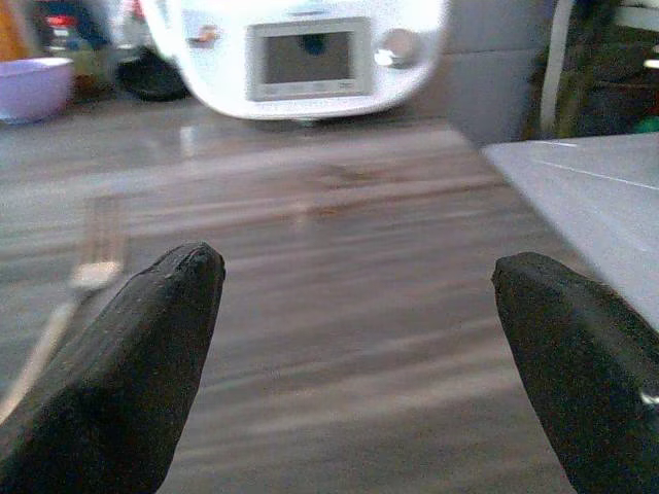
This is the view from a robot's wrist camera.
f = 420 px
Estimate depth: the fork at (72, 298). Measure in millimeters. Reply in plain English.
Looking through the camera, the fork at (72, 298) is about 214 millimeters away.
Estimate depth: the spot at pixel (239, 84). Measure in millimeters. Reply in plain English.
Looking through the camera, the spot at pixel (239, 84) is about 425 millimeters away.
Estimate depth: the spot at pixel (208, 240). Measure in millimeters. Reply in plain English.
Looking through the camera, the spot at pixel (208, 240) is about 256 millimeters away.
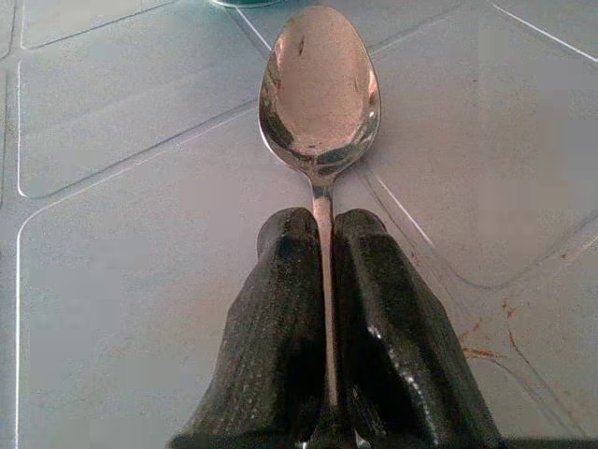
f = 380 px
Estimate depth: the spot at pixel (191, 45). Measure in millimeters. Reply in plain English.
Looking through the camera, the spot at pixel (191, 45) is about 186 millimeters away.
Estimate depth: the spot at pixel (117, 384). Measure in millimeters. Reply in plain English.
Looking through the camera, the spot at pixel (117, 384) is about 89 millimeters away.
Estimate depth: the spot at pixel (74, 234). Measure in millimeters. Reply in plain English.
Looking through the camera, the spot at pixel (74, 234) is about 117 millimeters away.
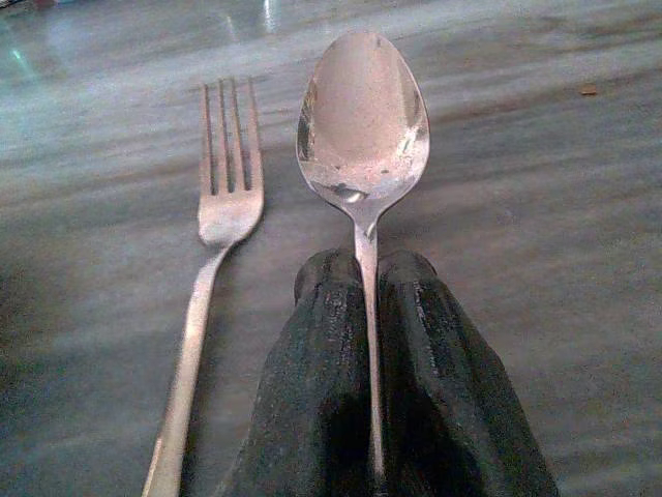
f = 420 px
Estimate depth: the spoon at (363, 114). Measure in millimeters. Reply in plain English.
Looking through the camera, the spoon at (363, 114) is about 125 millimeters away.
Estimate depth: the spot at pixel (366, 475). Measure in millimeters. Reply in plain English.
Looking through the camera, the spot at pixel (366, 475) is about 71 millimeters away.
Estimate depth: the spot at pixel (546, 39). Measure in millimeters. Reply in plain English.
Looking through the camera, the spot at pixel (546, 39) is about 186 millimeters away.
